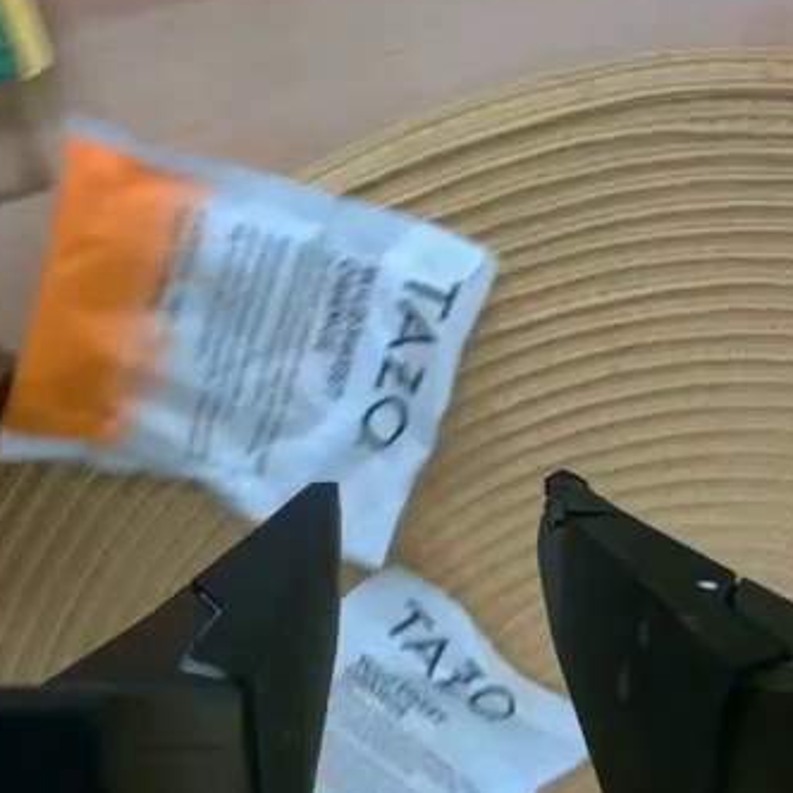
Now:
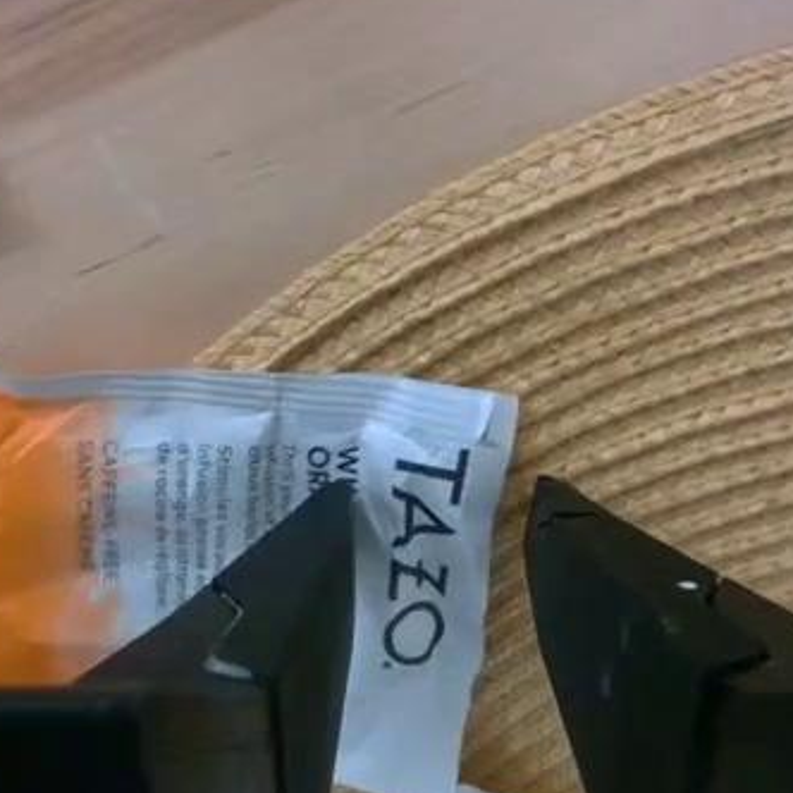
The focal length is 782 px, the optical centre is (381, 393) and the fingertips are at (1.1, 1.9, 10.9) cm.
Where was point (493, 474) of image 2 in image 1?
[471, 307]
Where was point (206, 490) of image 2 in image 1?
[261, 270]
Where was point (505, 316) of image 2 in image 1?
[484, 199]
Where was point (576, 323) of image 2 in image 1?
[524, 214]
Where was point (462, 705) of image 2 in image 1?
[407, 491]
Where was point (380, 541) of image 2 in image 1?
[379, 341]
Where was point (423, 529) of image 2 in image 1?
[413, 339]
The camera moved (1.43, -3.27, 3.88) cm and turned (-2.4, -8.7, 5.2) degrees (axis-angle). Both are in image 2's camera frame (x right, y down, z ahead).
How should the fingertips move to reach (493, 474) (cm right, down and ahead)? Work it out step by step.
Same point in image 1: (471, 307)
Lens distortion: small
Corrected for the turn = (471, 307) rotated by (2.4, 8.7, -5.2) degrees = (585, 257)
Parallax in y = 257 - 474 = -217 px
Pixels from centre = 257 - 393 = -136 px
Depth = (focal length × move down - pixels from centre × move ahead) / parallax = (782 × (-3.27) - (-136) × 3.88) / (-217) = (-2557.14 - (-527.68)) / (-217) = -2029.46 / (-217) = 9.4 cm
Right of the camera = (x - centre x) × depth / focal length = (493 - 381) × 9.4 / 782 = 1.3 cm
Down from the camera = (y - centre y) × depth / focal length = (474 - 393) × 9.4 / 782 = 1.0 cm
Offset = (right, down, depth) - fingertips = (1.3, 1.0, 9.4) - (1.1, 1.9, 10.9) = (0.2, -0.9, -1.5) cm
Between the fingers? maybe
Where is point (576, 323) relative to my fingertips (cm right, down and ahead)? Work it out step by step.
Same point in image 1: (524, 214)
Lens distortion: small
Corrected for the turn = (524, 214) rotated by (2.4, 8.7, -5.2) degrees = (634, 153)
Parallax in y = 153 - 323 = -170 px
Pixels from centre = 153 - 393 = -240 px
Depth = (focal length × move down - pixels from centre × move ahead) / parallax = (782 × (-3.27) - (-240) × 3.88) / (-170) = (-2557.14 - (-931.2)) / (-170) = -1625.94 / (-170) = 9.6 cm
Right of the camera = (x - centre x) × depth / focal length = (576 - 381) × 9.6 / 782 = 2.4 cm
Down from the camera = (y - centre y) × depth / focal length = (323 - 393) × 9.6 / 782 = -0.9 cm
Offset = (right, down, depth) - fingertips = (2.4, -0.9, 9.6) - (1.1, 1.9, 10.9) = (1.3, -2.8, -1.3) cm
Between the fingers? no
